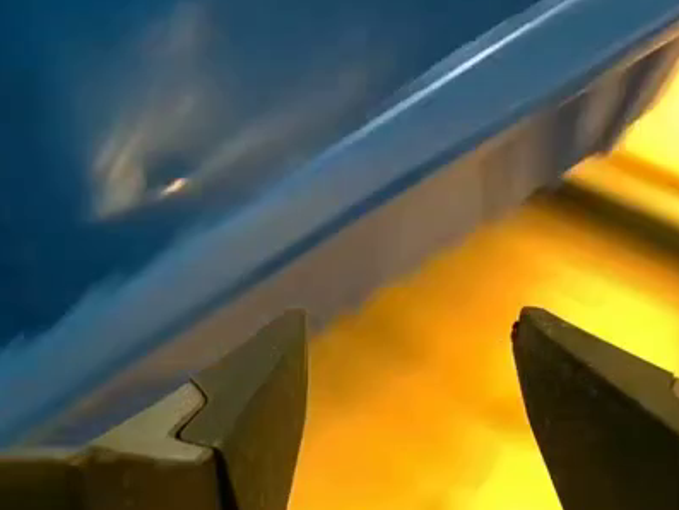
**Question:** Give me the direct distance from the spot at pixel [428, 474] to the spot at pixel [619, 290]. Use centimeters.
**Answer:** 16.2 cm.

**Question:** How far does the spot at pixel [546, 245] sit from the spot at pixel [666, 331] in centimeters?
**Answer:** 8.6 cm.

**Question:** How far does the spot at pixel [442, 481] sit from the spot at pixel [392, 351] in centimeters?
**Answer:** 7.9 cm.

